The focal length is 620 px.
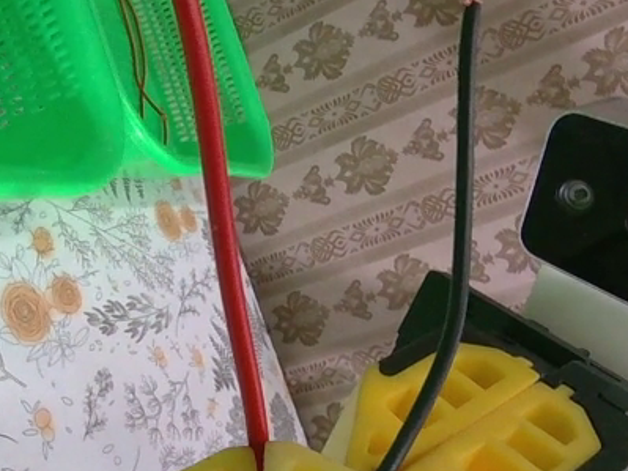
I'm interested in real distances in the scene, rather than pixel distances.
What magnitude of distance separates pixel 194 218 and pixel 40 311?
0.258 meters

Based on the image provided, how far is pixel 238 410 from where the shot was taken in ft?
1.854

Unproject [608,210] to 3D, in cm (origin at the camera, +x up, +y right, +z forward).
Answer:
(0.6, 7.1, 15.7)

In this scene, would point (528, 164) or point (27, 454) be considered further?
point (528, 164)

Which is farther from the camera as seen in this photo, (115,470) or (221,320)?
(221,320)

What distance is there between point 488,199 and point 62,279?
453 mm

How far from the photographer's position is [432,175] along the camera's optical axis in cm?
68.8

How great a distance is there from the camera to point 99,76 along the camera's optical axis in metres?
0.349

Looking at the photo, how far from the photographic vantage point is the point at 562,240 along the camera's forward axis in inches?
6.59

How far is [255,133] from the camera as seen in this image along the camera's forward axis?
1.965ft

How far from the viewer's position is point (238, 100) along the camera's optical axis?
0.603 meters

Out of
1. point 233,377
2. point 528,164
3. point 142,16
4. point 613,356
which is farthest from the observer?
point 528,164

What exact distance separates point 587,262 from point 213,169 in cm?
11.9

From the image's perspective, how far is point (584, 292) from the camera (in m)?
0.176

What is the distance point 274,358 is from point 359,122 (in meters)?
0.282

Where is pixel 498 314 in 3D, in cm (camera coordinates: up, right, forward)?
(-2.2, 5.1, 17.8)

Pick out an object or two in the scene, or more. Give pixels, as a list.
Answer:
- red cable (219, 189)

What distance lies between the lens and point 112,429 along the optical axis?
1.297ft
